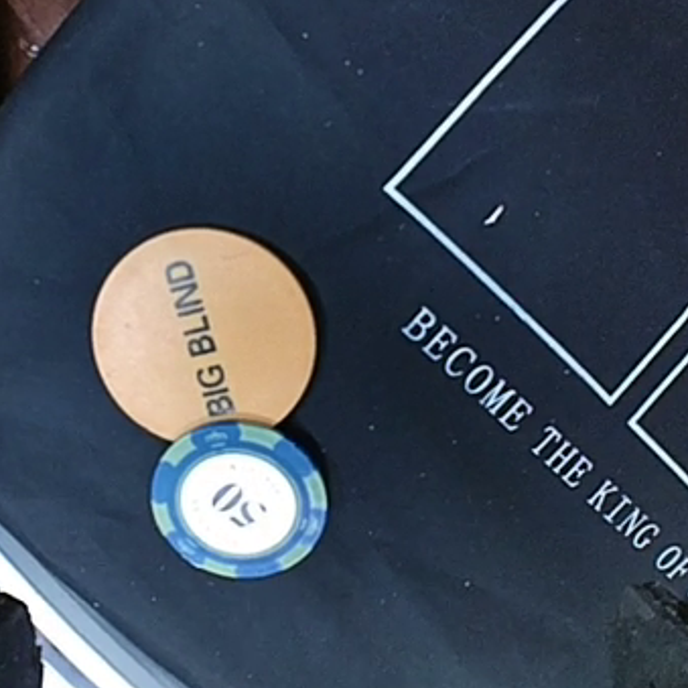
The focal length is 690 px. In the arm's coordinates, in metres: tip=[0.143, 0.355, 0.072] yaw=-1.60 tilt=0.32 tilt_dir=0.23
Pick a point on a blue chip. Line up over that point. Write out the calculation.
Blue chip: pixel (238, 498)
Where the gripper would land: (345, 490)
Error right in the picture ≈ -0.023 m
Error up in the picture ≈ -0.001 m
Picture right, in the arm's axes = (cos(yaw), sin(yaw)) = (cos(-1.60), sin(-1.60)) = (-0.029, -1.000)
Picture up, in the arm's axes = (-sin(yaw), cos(yaw)) = (1.000, -0.029)
Move = error right · picture right + error up · picture up = -0.023 · (-0.029, -1.000) + (-0.001) · (1.000, -0.029) = (0.000, 0.023) m
Target = tip + move = (0.143, 0.355) + (0.000, 0.023) = (0.143, 0.378) m
Distance to move = √(0.000² + 0.023²) = 0.023 m
Lined up already (within 0.02 m)? 0.023 ≥ 0.02, so no
